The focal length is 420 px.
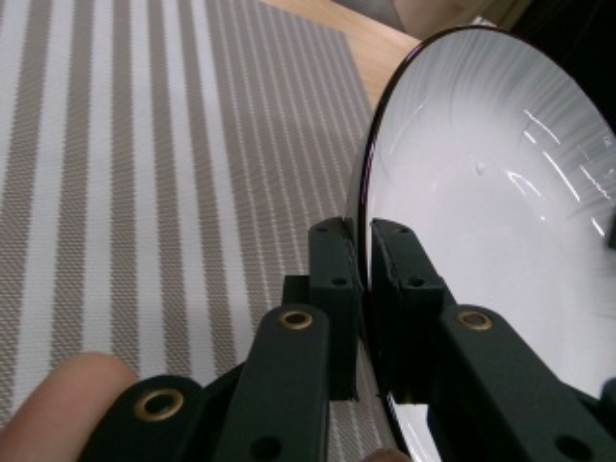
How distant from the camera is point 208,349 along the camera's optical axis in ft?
0.673

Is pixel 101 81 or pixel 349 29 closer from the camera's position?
pixel 101 81

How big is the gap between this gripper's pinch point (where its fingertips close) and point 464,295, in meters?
0.075

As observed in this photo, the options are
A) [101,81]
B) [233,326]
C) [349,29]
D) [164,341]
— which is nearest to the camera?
[164,341]

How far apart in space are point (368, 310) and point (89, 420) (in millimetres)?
51

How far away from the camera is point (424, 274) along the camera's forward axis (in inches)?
3.09

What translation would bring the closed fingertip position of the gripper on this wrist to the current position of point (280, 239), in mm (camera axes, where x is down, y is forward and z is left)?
(-2, 146, 30)

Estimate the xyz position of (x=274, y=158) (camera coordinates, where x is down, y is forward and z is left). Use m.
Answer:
(-0.050, 0.291, 0.023)

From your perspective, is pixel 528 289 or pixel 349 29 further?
pixel 349 29

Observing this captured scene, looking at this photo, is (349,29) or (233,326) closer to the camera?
(233,326)

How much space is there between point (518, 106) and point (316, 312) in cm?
16.2

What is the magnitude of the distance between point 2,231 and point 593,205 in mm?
269

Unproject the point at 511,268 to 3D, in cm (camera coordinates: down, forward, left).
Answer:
(1.6, 17.9, -8.9)

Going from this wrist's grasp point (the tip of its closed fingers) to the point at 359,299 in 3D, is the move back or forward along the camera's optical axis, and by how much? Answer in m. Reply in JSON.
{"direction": "back", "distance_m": 0.033}

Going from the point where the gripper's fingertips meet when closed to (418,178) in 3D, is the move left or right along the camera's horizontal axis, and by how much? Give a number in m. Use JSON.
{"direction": "right", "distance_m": 0.030}

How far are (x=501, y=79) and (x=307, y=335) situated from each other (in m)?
0.161

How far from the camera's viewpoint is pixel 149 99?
0.856 feet

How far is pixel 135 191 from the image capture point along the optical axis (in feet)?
0.743

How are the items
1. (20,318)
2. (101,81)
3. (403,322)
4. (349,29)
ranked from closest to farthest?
(403,322) → (20,318) → (101,81) → (349,29)

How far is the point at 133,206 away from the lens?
0.727 ft

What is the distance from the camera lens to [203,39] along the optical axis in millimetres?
314

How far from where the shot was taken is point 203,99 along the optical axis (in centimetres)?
28.4

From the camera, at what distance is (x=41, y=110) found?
0.222 m

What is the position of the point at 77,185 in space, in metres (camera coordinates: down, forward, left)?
(-0.023, 0.212, 0.115)

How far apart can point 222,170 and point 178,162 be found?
0.027 m

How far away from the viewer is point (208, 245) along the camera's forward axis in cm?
23.3

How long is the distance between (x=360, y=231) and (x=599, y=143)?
16.6 centimetres
